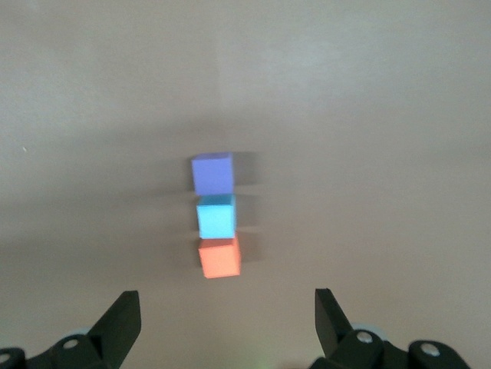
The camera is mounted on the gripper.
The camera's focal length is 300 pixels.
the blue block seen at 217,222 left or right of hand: left
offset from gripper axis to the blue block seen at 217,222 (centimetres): left: 3.8 / down: 4.6
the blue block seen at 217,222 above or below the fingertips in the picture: above
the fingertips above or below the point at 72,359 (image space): above
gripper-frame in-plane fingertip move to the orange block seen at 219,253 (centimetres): left: 3.7 / down: 10.4
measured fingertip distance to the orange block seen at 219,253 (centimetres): 37.6
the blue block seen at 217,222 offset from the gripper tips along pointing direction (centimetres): 35.4
